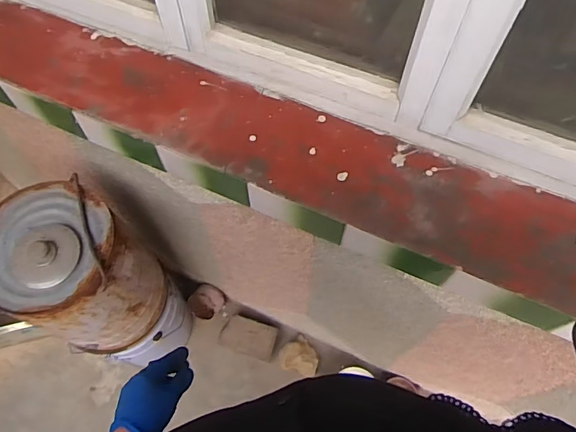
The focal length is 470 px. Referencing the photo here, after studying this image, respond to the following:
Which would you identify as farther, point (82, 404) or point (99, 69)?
point (82, 404)

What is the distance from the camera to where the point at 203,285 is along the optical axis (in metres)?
1.643

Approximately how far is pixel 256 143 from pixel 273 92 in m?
0.100

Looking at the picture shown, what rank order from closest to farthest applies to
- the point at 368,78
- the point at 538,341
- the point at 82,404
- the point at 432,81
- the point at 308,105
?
the point at 432,81 → the point at 368,78 → the point at 308,105 → the point at 538,341 → the point at 82,404

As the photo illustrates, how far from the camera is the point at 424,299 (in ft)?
2.999

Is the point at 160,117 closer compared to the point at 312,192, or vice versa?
the point at 312,192

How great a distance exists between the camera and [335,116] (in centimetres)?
73.7

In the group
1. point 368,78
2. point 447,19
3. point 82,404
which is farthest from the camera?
point 82,404

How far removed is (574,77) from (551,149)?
2.088ft

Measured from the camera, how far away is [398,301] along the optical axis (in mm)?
970

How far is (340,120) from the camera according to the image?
736 mm

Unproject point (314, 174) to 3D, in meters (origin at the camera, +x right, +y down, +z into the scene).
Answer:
(0.040, -0.062, 0.687)

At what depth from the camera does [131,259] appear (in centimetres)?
103.8

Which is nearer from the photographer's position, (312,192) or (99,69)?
(312,192)

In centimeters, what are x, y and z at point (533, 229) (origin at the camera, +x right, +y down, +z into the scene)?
(33.3, 1.9, 63.2)

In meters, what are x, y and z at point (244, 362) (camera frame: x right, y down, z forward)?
(-0.152, 0.512, 1.635)

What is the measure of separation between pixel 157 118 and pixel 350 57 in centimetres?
32.4

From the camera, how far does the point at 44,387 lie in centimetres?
177.8

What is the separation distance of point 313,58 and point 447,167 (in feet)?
0.841

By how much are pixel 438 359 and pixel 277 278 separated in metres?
0.460

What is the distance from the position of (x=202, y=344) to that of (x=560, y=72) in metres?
1.367

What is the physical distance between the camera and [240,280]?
151.2 centimetres

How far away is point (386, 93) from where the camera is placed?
0.658 meters
